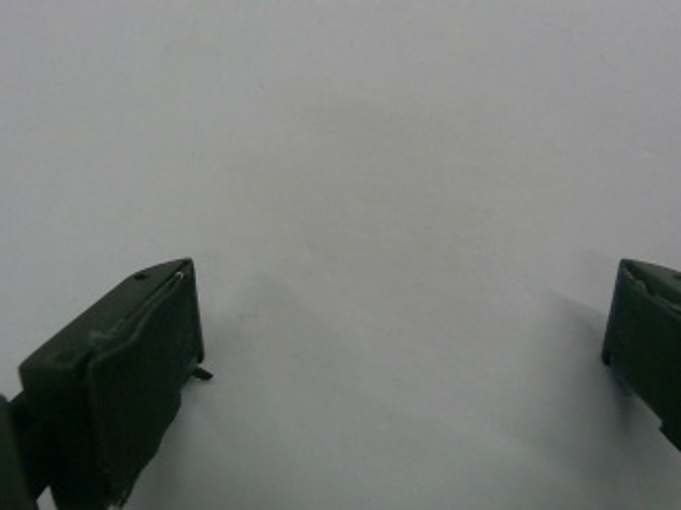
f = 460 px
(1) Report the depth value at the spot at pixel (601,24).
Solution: 14.7 centimeters.
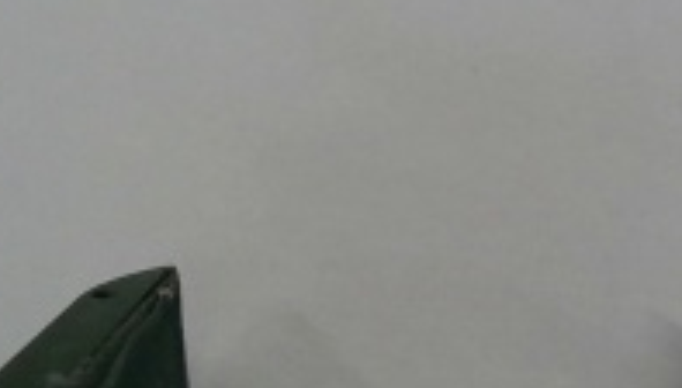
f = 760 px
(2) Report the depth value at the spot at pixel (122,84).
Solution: 14.1 centimeters.
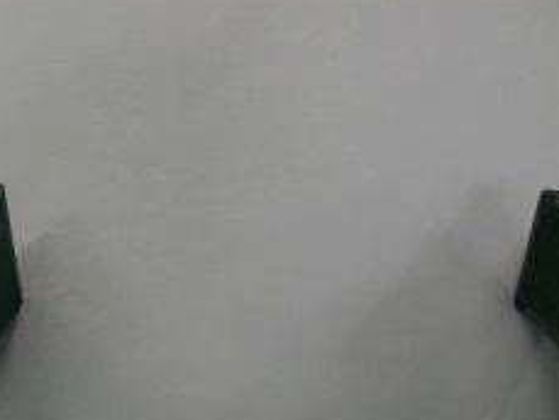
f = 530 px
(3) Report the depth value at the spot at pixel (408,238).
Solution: 10.7 centimeters.
